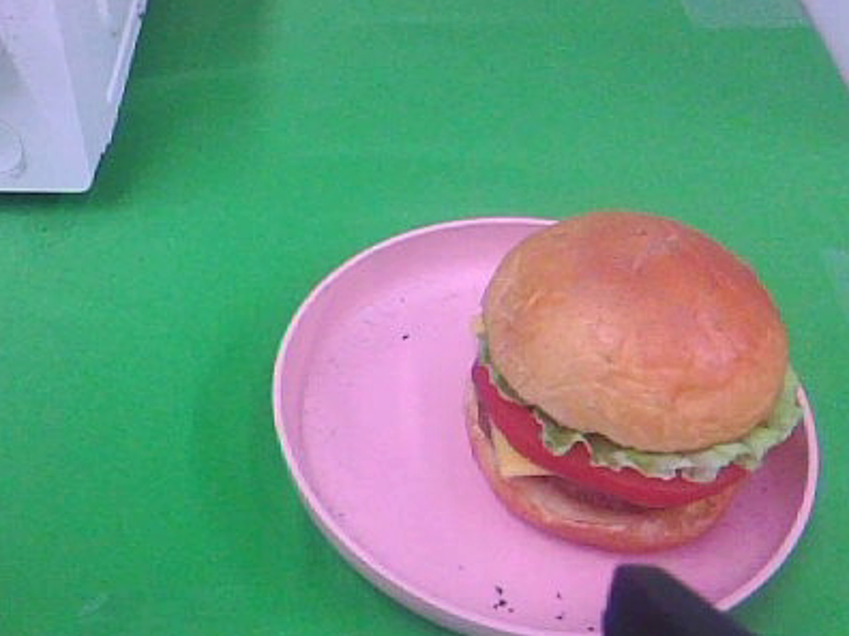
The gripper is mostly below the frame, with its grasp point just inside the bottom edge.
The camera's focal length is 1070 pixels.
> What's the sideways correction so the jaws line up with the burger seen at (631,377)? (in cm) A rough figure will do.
Right by 11 centimeters
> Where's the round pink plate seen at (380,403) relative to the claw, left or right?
Right
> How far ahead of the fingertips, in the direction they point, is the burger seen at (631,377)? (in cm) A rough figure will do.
22 centimeters
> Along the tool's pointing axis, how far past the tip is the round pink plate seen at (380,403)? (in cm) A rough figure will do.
31 centimeters
